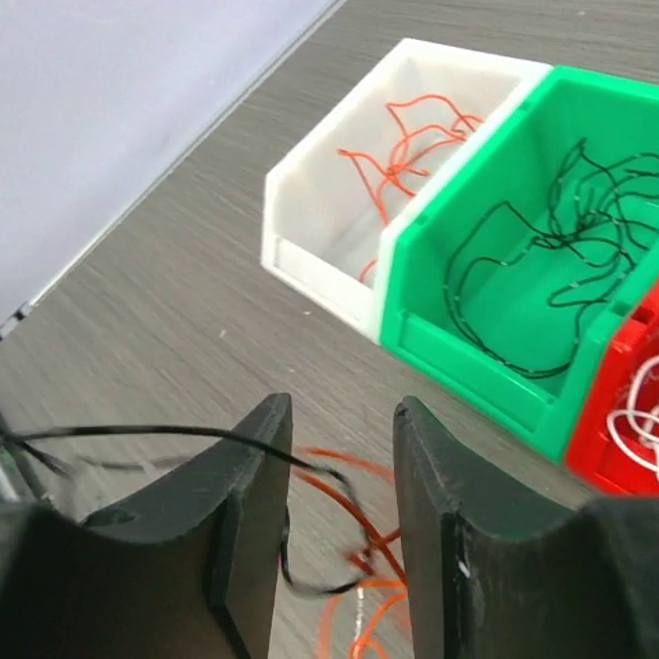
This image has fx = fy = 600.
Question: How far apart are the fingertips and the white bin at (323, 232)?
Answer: Approx. 292 millimetres.

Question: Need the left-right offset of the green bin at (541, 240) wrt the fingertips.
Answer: 121 millimetres right.

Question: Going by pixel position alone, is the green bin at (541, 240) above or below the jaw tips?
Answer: Above.

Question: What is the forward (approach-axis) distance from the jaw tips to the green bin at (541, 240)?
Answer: Approx. 198 millimetres.

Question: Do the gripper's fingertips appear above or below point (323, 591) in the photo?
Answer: Above.

